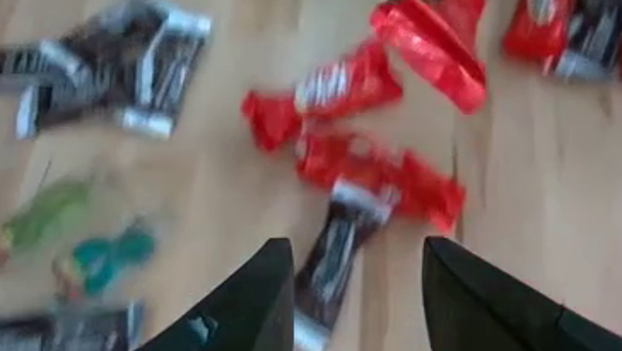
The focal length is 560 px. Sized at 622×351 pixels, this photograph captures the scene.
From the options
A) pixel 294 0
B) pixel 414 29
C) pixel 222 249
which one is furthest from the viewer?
pixel 294 0

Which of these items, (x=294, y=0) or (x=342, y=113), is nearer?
(x=342, y=113)

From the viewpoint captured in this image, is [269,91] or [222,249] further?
[269,91]

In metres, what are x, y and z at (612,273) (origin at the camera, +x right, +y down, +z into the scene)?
(0.139, 0.045, 0.253)

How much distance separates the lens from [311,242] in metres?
0.265

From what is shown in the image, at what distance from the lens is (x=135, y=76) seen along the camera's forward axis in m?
0.299

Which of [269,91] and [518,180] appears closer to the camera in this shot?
[518,180]

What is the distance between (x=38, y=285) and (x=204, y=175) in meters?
0.092

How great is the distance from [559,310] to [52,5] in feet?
1.160

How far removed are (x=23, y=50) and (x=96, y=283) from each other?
15.0cm

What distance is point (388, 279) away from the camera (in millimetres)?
255

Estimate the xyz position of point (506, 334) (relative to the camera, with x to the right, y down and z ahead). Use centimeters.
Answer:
(2.5, 2.0, 7.1)

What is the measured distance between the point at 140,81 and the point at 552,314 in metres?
0.264

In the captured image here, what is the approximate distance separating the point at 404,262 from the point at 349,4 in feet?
0.544

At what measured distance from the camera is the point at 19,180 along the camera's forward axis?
11.26 inches

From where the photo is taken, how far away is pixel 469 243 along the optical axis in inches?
10.32

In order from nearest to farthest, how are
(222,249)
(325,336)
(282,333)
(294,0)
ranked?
(282,333), (325,336), (222,249), (294,0)

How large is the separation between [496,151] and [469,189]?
1.07 inches

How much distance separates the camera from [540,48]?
30.0 centimetres

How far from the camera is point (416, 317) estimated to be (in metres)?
0.247

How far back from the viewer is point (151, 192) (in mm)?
280

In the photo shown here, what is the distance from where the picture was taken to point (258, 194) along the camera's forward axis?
0.912ft

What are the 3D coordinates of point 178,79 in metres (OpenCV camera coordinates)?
(-0.072, -0.052, 0.302)
